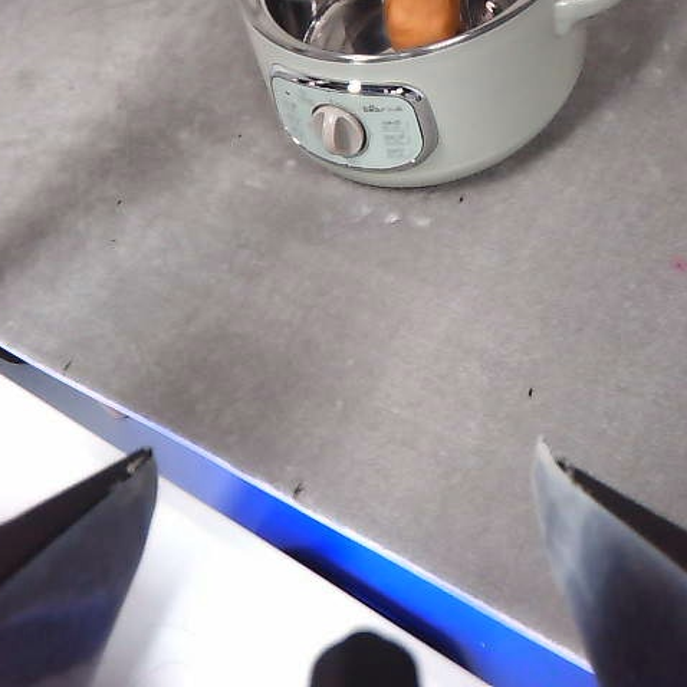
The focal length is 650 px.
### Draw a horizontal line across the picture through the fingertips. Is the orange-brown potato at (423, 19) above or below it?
above

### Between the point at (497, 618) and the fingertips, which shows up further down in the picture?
the point at (497, 618)

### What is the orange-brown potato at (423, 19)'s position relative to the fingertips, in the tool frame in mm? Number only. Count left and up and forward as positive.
[-49, 118, 404]

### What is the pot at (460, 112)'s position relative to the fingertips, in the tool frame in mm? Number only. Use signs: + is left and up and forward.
[-68, 58, 329]

